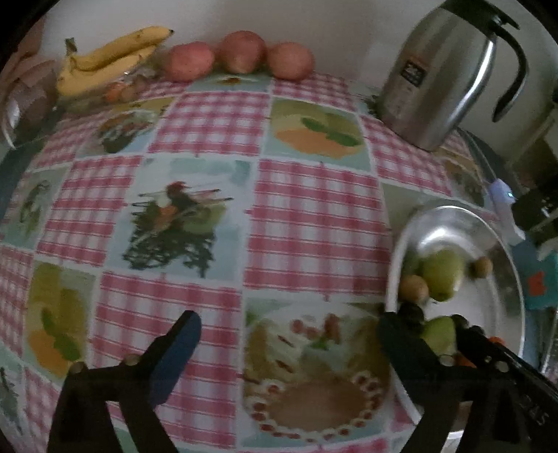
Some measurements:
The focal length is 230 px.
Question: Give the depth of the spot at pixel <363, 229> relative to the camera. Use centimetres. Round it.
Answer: 19 centimetres, roughly.

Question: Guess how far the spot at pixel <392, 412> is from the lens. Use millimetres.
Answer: 116 millimetres from the camera.

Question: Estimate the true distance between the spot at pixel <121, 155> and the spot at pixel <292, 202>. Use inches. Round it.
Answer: I'd say 8 inches.

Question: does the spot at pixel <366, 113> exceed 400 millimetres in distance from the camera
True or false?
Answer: false

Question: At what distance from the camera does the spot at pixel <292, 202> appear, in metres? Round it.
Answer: Looks like 0.19 metres.

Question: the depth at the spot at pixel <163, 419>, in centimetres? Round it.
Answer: 10 centimetres or so.

